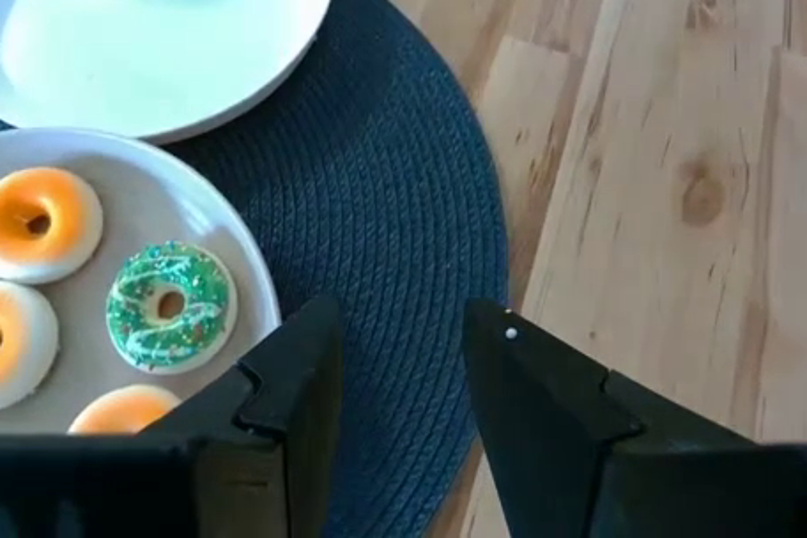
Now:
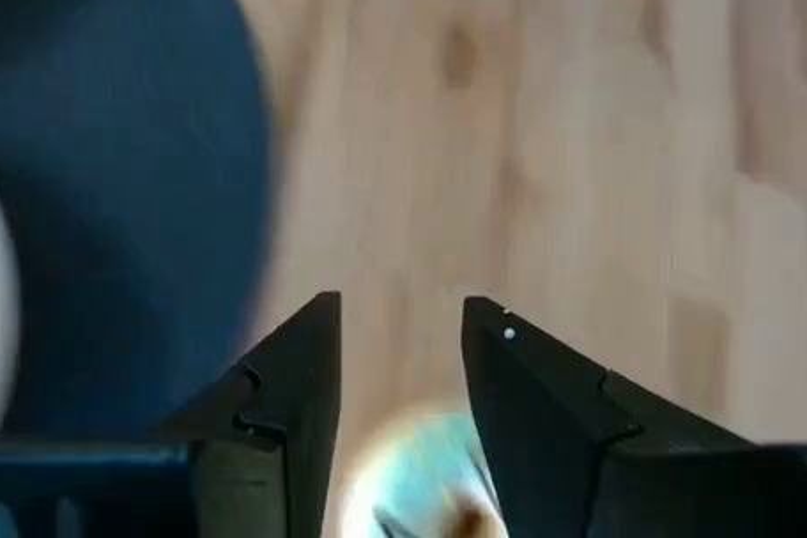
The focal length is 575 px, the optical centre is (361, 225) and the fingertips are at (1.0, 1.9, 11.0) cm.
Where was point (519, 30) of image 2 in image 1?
[771, 167]
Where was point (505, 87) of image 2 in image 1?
[753, 225]
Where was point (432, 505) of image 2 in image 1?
out of view
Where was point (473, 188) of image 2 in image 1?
[713, 330]
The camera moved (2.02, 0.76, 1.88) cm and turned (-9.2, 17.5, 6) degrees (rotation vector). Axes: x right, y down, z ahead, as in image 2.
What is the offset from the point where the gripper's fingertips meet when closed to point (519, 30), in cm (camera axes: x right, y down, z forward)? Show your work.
In image 1: (771, 167)
Lens distortion: small
Without the rotation = (771, 167) rotated by (9.2, -17.5, -6) degrees = (545, 57)
Shift in y = 57 - 30 = 27 px
Pixels from centre = 57 - 225 = -168 px
Depth = (focal length * move down - pixels from centre * move ahead) / shift = (575 * 0.76 - (-168) * 1.88) / 27 = (437 - (-315.84)) / 27 = 752.84 / 27 = 27.9 cm
Right of the camera = (x - centre x) * depth / focal length = (519 - 361) * 27.9 / 575 = 7.7 cm
Down from the camera = (y - centre y) * depth / focal length = (30 - 225) * 27.9 / 575 = -9.5 cm
Offset = (right, down, depth) - fingertips = (7.7, -9.5, 27.9) - (1.0, 1.9, 11.0) = (6.7, -11.4, 16.9) cm
Between the fingers? no
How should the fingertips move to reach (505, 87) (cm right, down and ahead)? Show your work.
In image 1: (753, 225)
Lens distortion: small, but the point shifts too little to triangulate reliably
Depth by eye ~ 26.9 cm
Right of the camera = (x - centre x) * depth / focal length = (505 - 361) * 26.9 / 575 = 6.7 cm
Down from the camera = (y - centre y) * depth / focal length = (87 - 225) * 26.9 / 575 = -6.5 cm
Offset = (right, down, depth) - fingertips = (6.7, -6.5, 26.9) - (1.0, 1.9, 11.0) = (5.7, -8.4, 15.9) cm
Between the fingers? no
